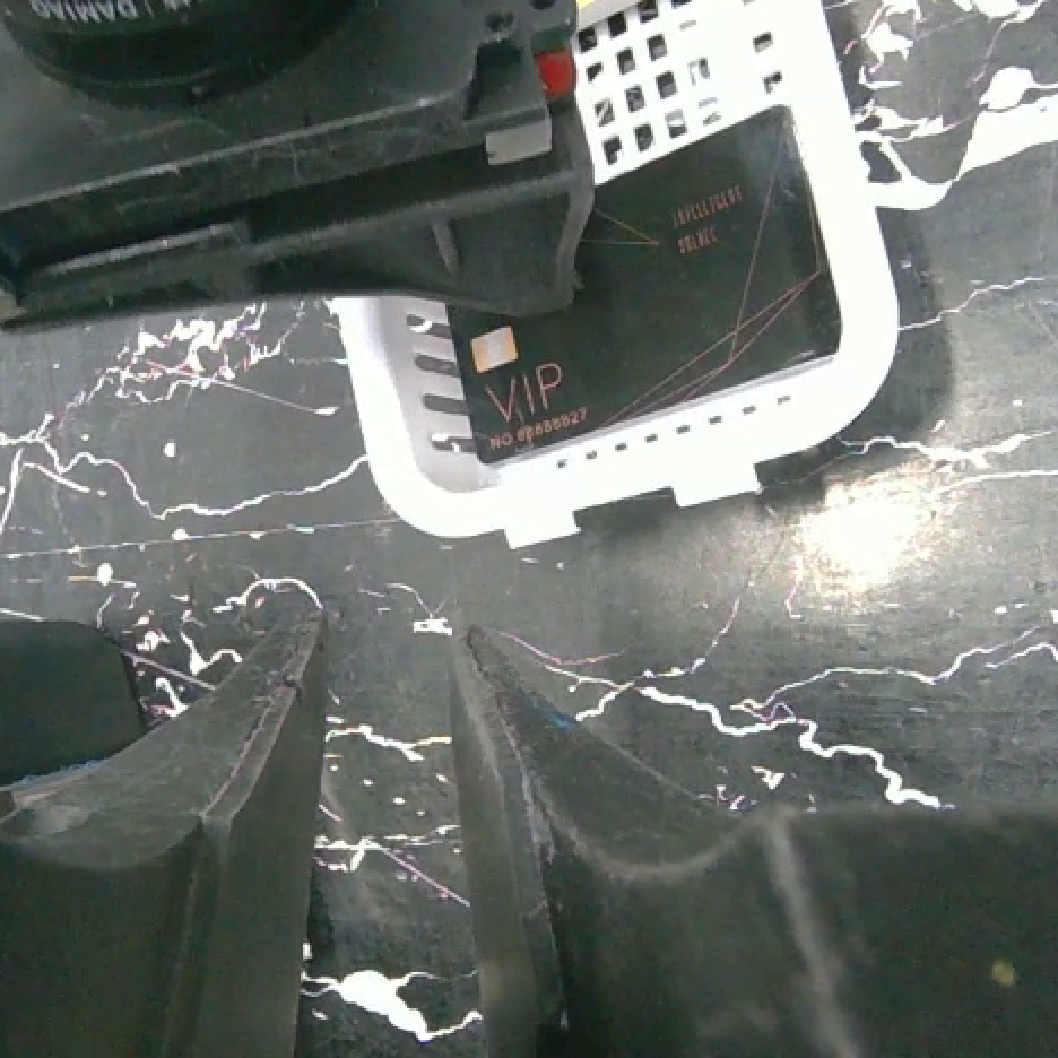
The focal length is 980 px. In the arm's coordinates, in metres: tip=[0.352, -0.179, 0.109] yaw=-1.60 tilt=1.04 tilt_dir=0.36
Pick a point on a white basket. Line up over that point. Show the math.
White basket: pixel (744, 50)
Going straight down, the gripper lands at: (602, 617)
Offset right in the picture ≈ 0.035 m
Offset up in the picture ≈ 0.124 m
Picture right, in the arm's axes = (cos(yaw), sin(yaw)) = (cos(-1.60), sin(-1.60)) = (-0.029, -1.000)
Picture up, in the arm's axes = (-sin(yaw), cos(yaw)) = (1.000, -0.029)
Move = offset right × picture right + offset up × picture up = 0.035 × (-0.029, -1.000) + 0.124 × (1.000, -0.029) = (0.123, -0.039) m
New position = tip + move = (0.352, -0.179) + (0.123, -0.039) = (0.475, -0.218) m
Distance to move = √(0.123² + (-0.039)²) = 0.129 m
Lined up before moving (within 0.02 m)? 0.129 ≥ 0.02, so no
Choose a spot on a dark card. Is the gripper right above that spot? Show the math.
Dark card: pixel (699, 313)
Going straight down, the gripper lands at: (602, 617)
Offset right in the picture ≈ 0.026 m
Offset up in the picture ≈ 0.066 m
Picture right, in the arm's axes = (cos(yaw), sin(yaw)) = (cos(-1.60), sin(-1.60)) = (-0.029, -1.000)
Picture up, in the arm's axes = (-sin(yaw), cos(yaw)) = (1.000, -0.029)
Move = offset right × picture right + offset up × picture up = 0.026 × (-0.029, -1.000) + 0.066 × (1.000, -0.029) = (0.065, -0.028) m
New position = tip + move = (0.352, -0.179) + (0.065, -0.028) = (0.417, -0.207) m
Distance to move = √(0.065² + (-0.028)²) = 0.071 m
Lined up (within 0.02 m)? 0.071 ≥ 0.02, so no
